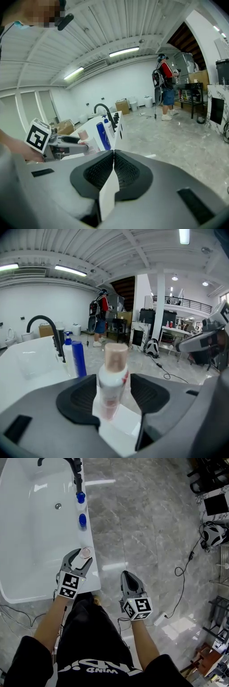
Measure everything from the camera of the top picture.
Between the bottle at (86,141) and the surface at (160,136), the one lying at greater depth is the surface at (160,136).
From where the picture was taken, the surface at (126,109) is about 3.17 m away.
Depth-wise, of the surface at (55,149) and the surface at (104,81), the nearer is the surface at (55,149).
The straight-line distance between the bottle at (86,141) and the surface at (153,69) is 4.50 m.
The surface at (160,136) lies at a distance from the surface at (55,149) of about 1.47 m.
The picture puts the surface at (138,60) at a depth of 2.96 m.
